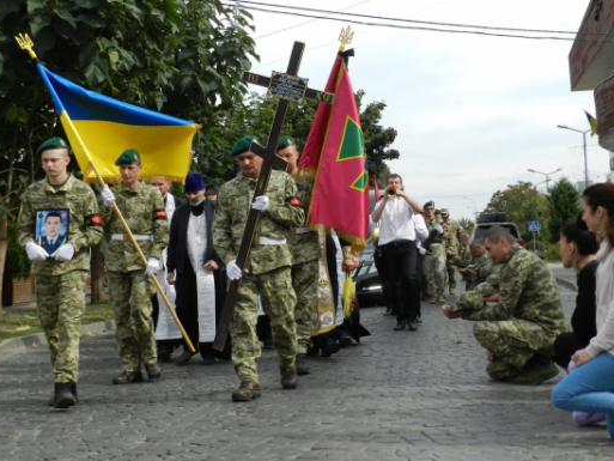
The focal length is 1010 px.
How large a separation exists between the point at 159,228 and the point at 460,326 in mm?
5709

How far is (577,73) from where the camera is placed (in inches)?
1592

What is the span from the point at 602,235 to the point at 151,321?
14.3 feet

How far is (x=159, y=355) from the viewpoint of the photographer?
10513 mm

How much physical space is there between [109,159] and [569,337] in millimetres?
5301

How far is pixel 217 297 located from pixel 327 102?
3.14 meters

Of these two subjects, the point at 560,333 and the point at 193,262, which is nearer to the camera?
the point at 560,333

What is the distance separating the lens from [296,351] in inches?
318

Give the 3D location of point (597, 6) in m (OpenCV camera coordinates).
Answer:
(9.74, -7.49, 33.99)

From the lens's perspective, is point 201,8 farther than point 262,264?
Yes

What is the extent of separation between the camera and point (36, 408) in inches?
293

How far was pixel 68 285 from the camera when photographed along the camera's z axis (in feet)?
24.6

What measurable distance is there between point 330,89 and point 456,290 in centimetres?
1437

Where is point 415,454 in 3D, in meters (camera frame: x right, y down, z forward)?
(0.59, 1.21, 5.48)

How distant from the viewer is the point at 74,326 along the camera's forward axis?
295 inches

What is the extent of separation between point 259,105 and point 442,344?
17.6 m

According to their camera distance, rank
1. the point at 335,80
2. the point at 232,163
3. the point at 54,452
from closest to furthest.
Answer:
the point at 54,452, the point at 335,80, the point at 232,163

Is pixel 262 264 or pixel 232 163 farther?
pixel 232 163

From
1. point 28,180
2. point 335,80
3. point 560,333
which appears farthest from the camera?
point 28,180

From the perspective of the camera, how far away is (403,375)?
866 cm

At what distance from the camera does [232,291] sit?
7.58 m

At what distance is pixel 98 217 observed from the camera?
25.5ft

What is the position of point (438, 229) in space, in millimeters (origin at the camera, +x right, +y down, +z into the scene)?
(2391, -22, 18426)
